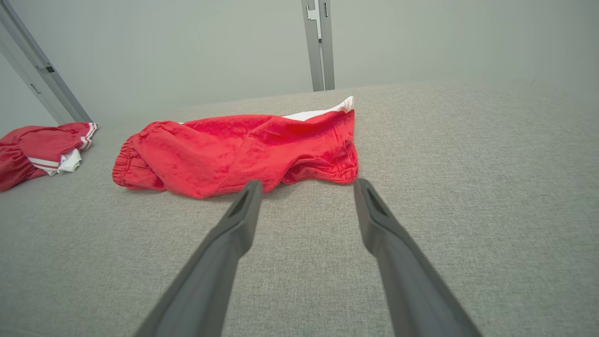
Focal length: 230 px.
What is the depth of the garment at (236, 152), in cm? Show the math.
Physical size ≈ 30.4 cm
Opposite edges: (114, 166), (353, 139)
Size in the image = sqrt((353 - 114)^2 + (166 - 139)^2) = 241 px
Distance from the camera = focal length * physical size / size in the image = 230 * 30.4 / 241 = 29.0 cm
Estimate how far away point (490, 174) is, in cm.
23.5
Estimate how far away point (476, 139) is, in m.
0.28
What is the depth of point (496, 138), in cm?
27.4
